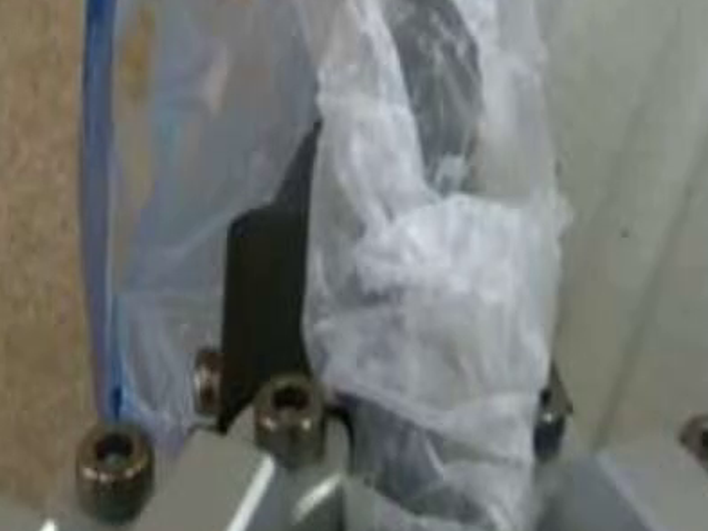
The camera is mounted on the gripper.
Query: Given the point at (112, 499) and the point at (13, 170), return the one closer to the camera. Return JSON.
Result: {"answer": "point at (112, 499)"}
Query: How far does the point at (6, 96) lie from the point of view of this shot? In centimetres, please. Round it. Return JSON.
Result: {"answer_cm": 53}
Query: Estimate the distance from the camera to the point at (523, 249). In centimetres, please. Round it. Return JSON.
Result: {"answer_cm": 10}
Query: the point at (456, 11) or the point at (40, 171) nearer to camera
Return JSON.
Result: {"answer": "point at (456, 11)"}
